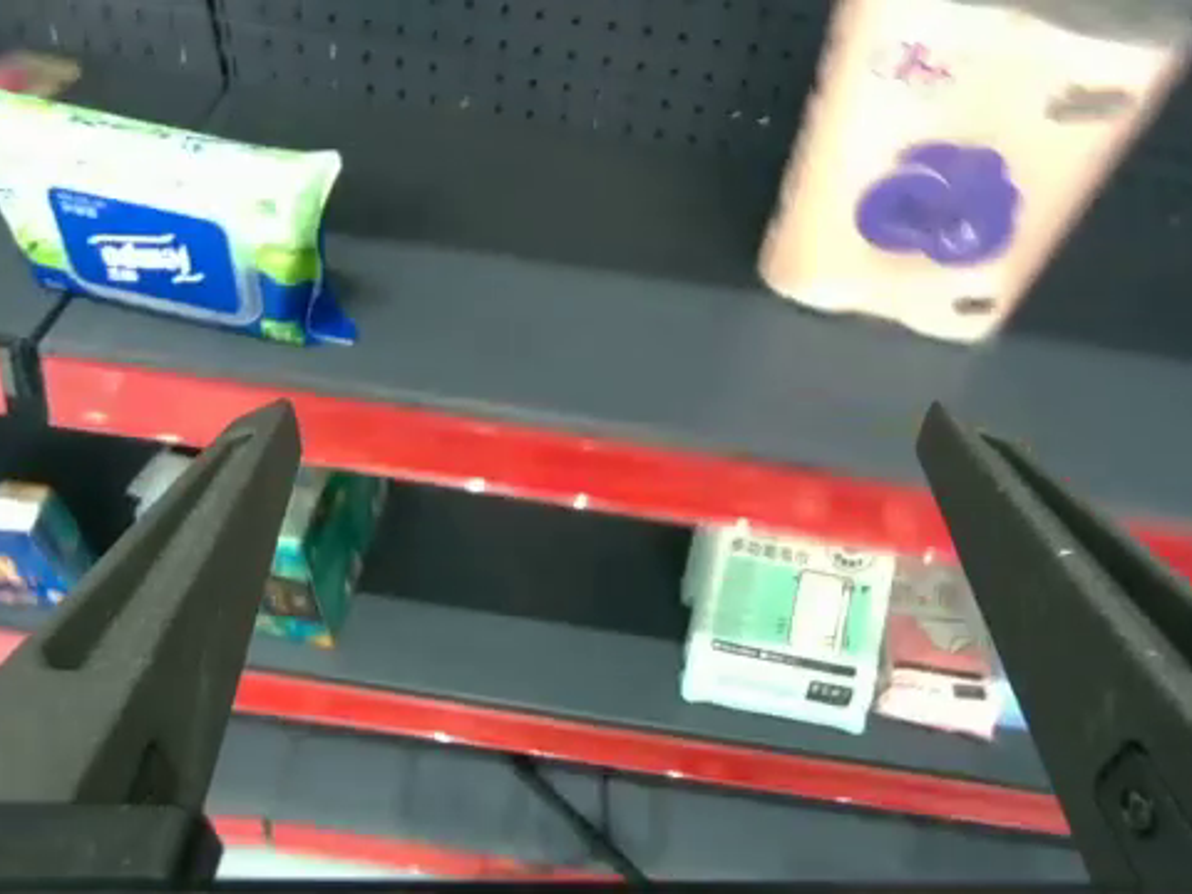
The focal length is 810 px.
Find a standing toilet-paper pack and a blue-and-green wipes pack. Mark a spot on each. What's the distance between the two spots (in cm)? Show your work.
Standing toilet-paper pack: pixel (952, 172), depth: about 44.0 cm
Blue-and-green wipes pack: pixel (145, 212), depth: about 40.5 cm
Difference in the image plane: about 42.4 cm
Depth difference = 44.0 - 40.5 = 3.5 cm
Total distance = sqrt(difference in the image plane^2 + depth difference^2) = sqrt(42.4^2 + 3.5^2) = 42.5 cm
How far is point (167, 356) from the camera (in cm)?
44.1
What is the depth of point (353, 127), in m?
0.605
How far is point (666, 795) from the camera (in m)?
1.108
